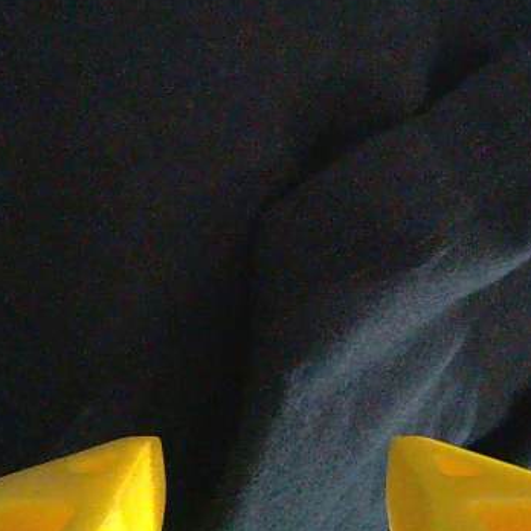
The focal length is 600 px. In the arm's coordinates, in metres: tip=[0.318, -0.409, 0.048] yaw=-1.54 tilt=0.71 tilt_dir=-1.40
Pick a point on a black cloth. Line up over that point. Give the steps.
Black cloth: at (275, 176)
Going straight down, the gripper lands at: (189, 400)
Offset right in the picture ≈ 0.021 m
Offset up in the picture ≈ 0.038 m
Picture right, in the arm's axes = (cos(yaw), sin(yaw)) = (cos(-1.54), sin(-1.54)) = (0.031, -1.000)
Picture up, in the arm's axes = (-sin(yaw), cos(yaw)) = (1.000, 0.031)
Move = offset right * picture right + offset up * picture up = 0.021 * (0.031, -1.000) + 0.038 * (1.000, 0.031) = (0.039, -0.020) m
New position = tip + move = (0.318, -0.409) + (0.039, -0.020) = (0.357, -0.429) m
Distance to move = sqrt(0.039^2 + (-0.020)^2) = 0.044 m
Lined up to begin with (within 0.02 m)? 0.044 >= 0.02, so no
